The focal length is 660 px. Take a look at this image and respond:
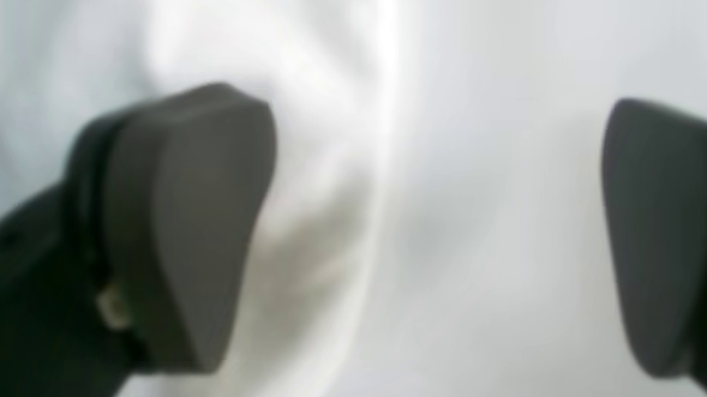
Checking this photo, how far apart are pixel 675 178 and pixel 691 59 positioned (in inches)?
2.56

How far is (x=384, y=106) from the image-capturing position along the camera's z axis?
0.151 meters

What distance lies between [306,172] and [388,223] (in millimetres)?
23

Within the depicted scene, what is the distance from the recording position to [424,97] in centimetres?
14.9

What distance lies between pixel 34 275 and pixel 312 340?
0.304 ft

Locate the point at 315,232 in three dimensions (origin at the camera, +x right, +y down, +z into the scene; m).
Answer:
(-0.008, 0.007, 0.152)

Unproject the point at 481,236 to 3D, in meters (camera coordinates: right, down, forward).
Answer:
(0.030, 0.009, 0.148)

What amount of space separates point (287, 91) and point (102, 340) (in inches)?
3.21

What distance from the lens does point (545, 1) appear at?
13.8 cm

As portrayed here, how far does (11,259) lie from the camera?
2.87 inches

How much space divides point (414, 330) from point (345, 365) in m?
0.020

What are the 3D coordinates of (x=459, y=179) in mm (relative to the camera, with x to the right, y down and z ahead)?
(24, -4, 148)

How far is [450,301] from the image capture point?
0.152 m

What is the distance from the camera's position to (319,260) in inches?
6.02

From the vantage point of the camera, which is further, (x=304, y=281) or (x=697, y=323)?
(x=304, y=281)

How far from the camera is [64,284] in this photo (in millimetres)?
76

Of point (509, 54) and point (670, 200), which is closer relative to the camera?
point (670, 200)

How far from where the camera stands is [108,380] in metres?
0.085

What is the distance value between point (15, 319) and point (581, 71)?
11.4cm

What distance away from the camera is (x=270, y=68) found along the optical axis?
0.503ft
